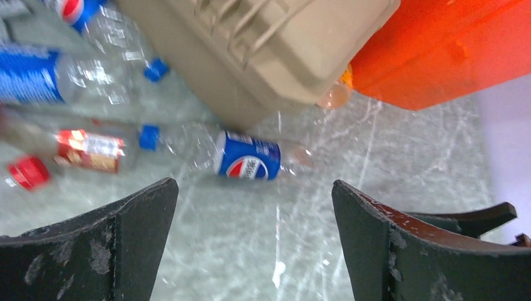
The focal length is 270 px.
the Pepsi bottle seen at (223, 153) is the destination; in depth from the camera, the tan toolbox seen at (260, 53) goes farther
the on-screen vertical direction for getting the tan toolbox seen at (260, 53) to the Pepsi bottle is down
